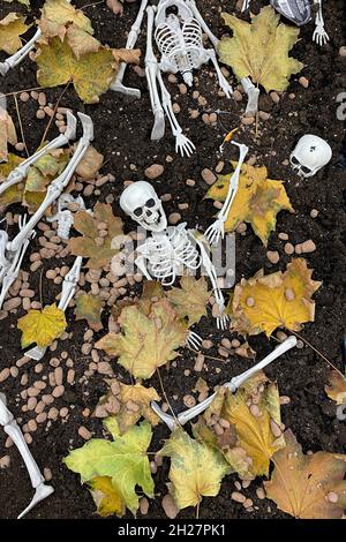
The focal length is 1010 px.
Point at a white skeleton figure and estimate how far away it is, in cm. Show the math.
Pixel: (167, 242)
Edge pixels: (126, 188), (226, 323)
Size in the image = sqrt((226 - 126)**2 + (323 - 188)**2) = 168 px
Actual size ~ 21.7 cm
Depth = focal length * actual size / size in the image = 1010 * 21.7 / 168 = 130.5 cm
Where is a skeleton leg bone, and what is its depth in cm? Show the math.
Pixel: (230, 385)
Edge pixels: (165, 422), (295, 343)
Size in the image = sqrt((295 - 165)**2 + (422 - 343)**2) = 152 px
Actual size ~ 19.5 cm
Depth = focal length * actual size / size in the image = 1010 * 19.5 / 152 = 129.6 cm
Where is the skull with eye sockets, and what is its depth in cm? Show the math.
Pixel: (143, 206)
Edge pixels: (128, 186), (163, 230)
Size in the image = sqrt((163 - 128)**2 + (230 - 186)**2) = 56 px
Actual size ~ 7.1 cm
Depth = focal length * actual size / size in the image = 1010 * 7.1 / 56 = 128.1 cm
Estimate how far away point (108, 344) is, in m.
1.288
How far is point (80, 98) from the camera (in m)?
1.368
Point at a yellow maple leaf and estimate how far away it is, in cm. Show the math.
Pixel: (79, 69)
Edge pixels: (37, 65), (135, 61)
Size in the image = sqrt((135 - 37)**2 + (65 - 61)**2) = 98 px
Actual size ~ 13.1 cm
Depth = focal length * actual size / size in the image = 1010 * 13.1 / 98 = 135.0 cm
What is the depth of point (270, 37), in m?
1.378
